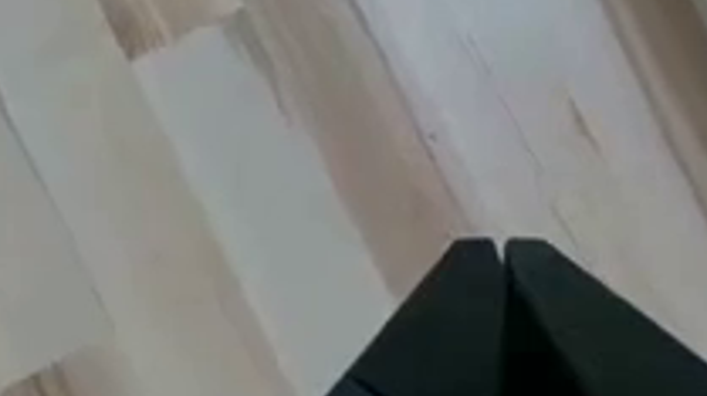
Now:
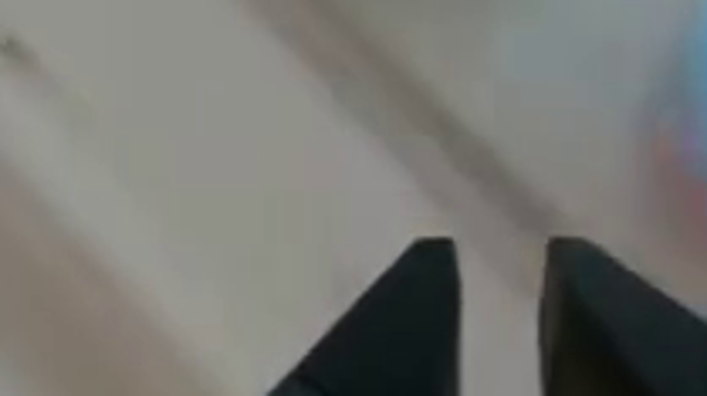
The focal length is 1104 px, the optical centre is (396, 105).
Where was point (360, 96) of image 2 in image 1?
out of view
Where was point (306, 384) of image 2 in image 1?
on the gripper
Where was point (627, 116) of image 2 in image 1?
out of view
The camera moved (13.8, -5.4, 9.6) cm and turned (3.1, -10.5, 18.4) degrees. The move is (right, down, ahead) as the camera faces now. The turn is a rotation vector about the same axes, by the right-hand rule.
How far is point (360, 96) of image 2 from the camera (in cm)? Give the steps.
Match in image 1: out of view, so can't triangulate
Estimated depth ≈ 28.4 cm
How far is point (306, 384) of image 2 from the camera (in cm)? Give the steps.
Match in image 1: it moves with the camera, so can't triangulate
Estimated depth ≈ 7.4 cm
